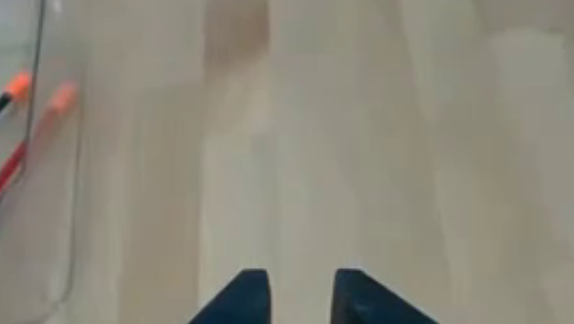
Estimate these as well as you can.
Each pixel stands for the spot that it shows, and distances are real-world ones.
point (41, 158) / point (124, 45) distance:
10.7 centimetres
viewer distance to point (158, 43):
50.6 centimetres
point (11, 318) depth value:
40.0 centimetres
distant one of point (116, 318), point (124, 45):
point (124, 45)
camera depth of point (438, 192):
40.9 centimetres
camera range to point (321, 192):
41.9 centimetres
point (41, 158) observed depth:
46.2 centimetres
